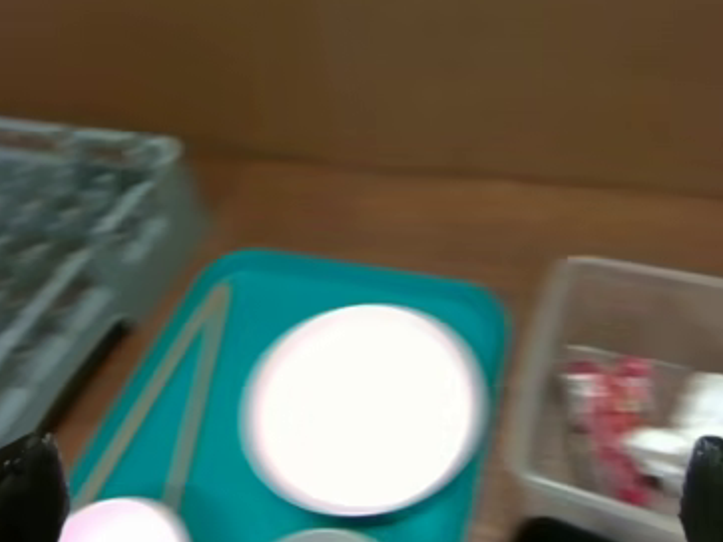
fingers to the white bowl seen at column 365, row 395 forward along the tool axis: 355 mm
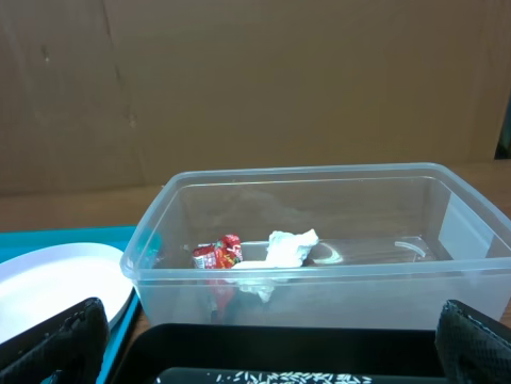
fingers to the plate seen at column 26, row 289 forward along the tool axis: 222 mm
